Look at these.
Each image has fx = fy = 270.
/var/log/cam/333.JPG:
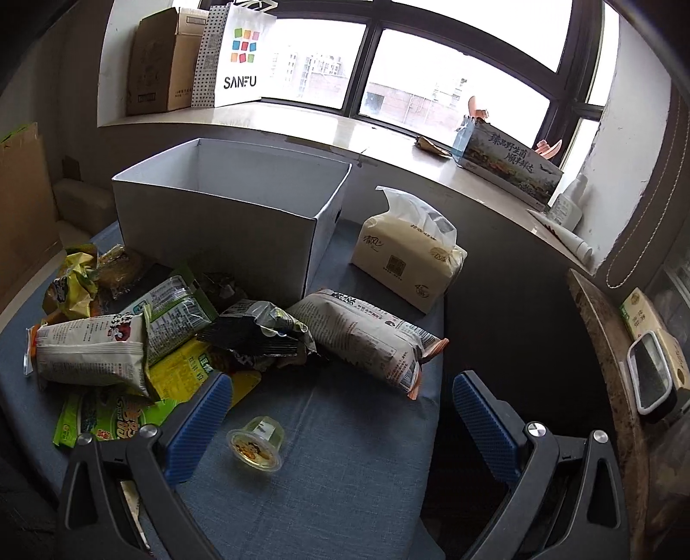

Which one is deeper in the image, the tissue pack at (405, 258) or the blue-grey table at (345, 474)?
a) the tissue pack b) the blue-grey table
a
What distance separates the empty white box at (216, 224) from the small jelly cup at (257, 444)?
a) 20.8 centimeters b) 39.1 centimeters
a
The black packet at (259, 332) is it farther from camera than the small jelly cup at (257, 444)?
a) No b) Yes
b
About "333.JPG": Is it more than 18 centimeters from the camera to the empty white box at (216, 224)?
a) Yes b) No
a
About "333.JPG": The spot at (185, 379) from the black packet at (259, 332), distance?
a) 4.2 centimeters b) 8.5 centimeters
b
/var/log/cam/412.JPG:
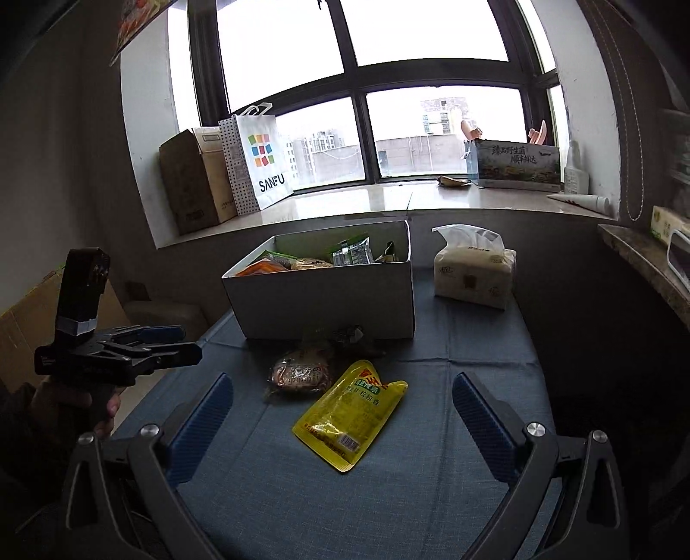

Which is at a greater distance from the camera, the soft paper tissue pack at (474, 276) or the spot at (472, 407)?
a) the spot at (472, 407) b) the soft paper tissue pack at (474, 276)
b
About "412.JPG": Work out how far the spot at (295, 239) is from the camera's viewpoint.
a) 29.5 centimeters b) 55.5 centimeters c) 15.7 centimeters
b
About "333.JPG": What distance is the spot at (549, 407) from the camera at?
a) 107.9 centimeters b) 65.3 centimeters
b
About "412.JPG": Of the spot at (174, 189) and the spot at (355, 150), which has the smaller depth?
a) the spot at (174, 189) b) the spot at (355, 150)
a
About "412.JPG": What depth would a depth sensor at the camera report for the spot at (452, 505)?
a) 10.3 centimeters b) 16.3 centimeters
b
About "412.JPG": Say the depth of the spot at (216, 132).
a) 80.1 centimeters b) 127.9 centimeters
a
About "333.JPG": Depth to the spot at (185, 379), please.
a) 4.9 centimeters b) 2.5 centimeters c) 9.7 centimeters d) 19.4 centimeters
d
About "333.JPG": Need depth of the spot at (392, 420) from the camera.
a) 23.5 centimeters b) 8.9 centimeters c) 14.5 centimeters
a
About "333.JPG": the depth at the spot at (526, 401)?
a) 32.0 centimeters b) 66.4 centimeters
b
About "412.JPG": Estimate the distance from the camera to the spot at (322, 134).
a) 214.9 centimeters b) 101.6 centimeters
b
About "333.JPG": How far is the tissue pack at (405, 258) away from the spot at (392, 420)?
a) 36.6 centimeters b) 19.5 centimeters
b
